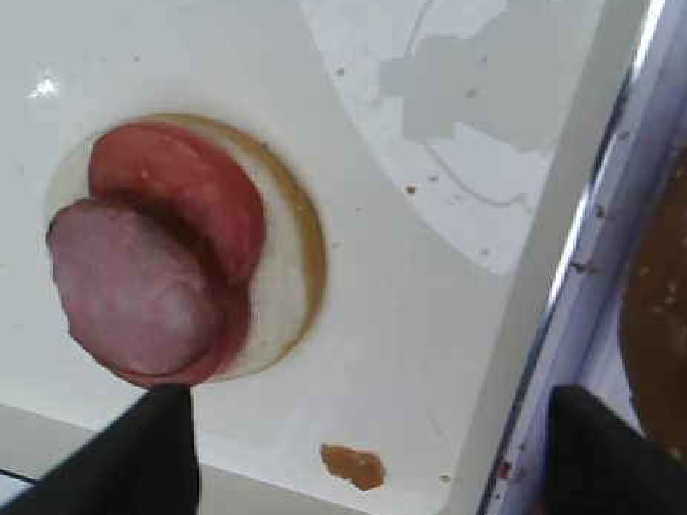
jaw alignment to the red tomato slice seen at (155, 161) - Left: 6.3 centimeters, up: 1.8 centimeters
EE vertical move in image to aim at the tray seen at (429, 60) - Up
the tray seen at (429, 60) L/R - Right
